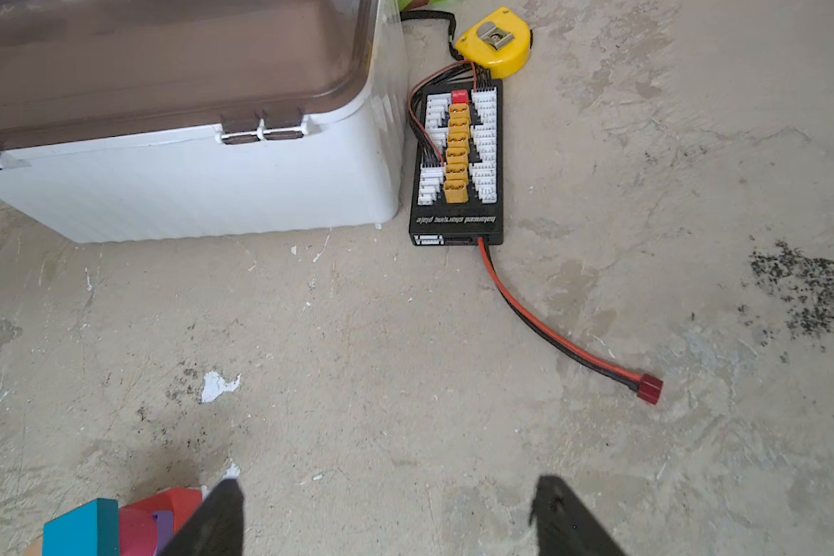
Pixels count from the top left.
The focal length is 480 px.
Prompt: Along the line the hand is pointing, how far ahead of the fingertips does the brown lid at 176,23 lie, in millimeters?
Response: 186 millimetres

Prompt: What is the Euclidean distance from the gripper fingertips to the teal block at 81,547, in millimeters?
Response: 216 millimetres

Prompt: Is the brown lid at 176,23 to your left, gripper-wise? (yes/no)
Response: yes

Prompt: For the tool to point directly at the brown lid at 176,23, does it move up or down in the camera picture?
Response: up

